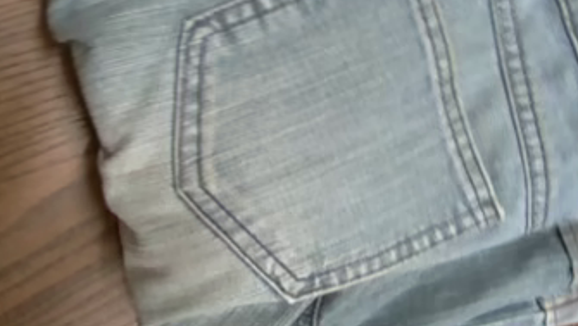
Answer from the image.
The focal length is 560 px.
The z-distance from the camera to point (283, 185) is 0.22 m.
Looking through the camera, point (413, 223) is about 0.24 m away.
The camera's distance to point (90, 78) comes out to 0.21 m.
The z-distance from the camera to point (133, 166) is 0.21 m.
The range from the camera to point (257, 12) is 0.22 m.
The estimated distance from point (90, 78) to point (133, 166) is 0.04 m.
